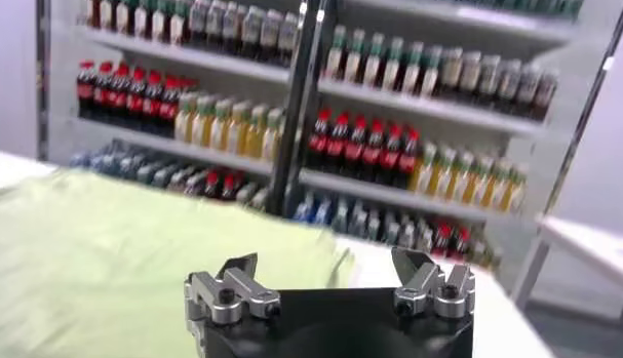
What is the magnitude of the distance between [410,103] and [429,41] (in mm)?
298

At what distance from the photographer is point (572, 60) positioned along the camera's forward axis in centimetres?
117.2

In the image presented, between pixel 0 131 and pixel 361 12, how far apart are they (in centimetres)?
198.2

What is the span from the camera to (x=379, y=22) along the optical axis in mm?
1198

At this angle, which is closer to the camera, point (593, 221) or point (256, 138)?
point (256, 138)

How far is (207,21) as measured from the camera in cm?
114.8

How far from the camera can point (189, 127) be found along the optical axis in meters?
1.165

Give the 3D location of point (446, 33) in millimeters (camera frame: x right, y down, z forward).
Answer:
(467, -502, 1167)

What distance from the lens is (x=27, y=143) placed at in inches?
73.63

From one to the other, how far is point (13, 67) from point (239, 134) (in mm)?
1542

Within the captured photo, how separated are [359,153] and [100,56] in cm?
114.2

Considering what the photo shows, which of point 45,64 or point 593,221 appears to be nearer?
point 45,64

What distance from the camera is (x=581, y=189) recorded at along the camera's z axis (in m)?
1.635

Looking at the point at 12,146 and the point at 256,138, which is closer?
the point at 256,138

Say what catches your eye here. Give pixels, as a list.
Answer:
- shirt [120,239]

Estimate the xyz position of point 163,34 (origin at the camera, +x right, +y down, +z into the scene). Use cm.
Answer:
(-51.2, -50.1, 119.3)

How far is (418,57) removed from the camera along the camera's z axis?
3.510 ft

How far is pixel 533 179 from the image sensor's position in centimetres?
132.2
